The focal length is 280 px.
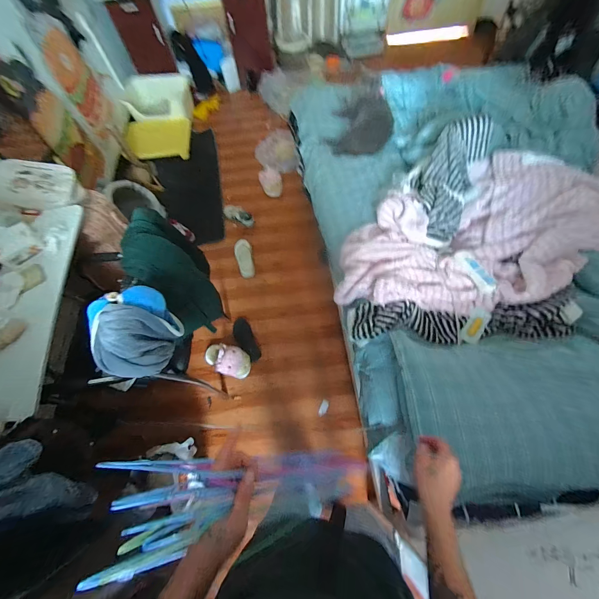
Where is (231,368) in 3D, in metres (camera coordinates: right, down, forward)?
(-0.314, 0.316, 1.294)

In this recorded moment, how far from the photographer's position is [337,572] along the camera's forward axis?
17.07 inches

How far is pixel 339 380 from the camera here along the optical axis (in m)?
1.340

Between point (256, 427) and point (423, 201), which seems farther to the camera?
point (256, 427)

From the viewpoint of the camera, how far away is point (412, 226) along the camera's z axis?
3.181ft

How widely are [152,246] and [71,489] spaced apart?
56.9cm

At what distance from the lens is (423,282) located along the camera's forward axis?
0.919 meters

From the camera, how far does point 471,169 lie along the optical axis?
1.046 metres

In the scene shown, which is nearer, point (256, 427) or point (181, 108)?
point (256, 427)

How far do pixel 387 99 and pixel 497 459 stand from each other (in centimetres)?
148.2

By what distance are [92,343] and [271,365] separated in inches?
34.86

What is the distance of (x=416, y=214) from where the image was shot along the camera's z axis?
3.246 ft

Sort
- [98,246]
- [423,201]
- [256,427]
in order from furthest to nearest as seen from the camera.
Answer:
[256,427] → [98,246] → [423,201]

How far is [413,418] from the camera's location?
70.9 centimetres

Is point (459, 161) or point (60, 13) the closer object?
point (459, 161)

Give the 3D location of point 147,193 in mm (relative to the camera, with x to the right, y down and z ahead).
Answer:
(-989, -687, 1830)

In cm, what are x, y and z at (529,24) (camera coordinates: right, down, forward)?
(119.2, -142.6, 145.8)

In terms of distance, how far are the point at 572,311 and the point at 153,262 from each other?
3.806 ft

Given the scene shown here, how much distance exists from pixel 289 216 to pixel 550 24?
1574mm

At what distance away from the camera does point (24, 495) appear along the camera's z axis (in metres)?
0.491

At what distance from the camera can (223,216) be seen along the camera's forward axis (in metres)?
1.849

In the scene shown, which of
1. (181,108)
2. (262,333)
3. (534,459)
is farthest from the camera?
(181,108)

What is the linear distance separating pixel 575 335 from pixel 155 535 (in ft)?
3.641
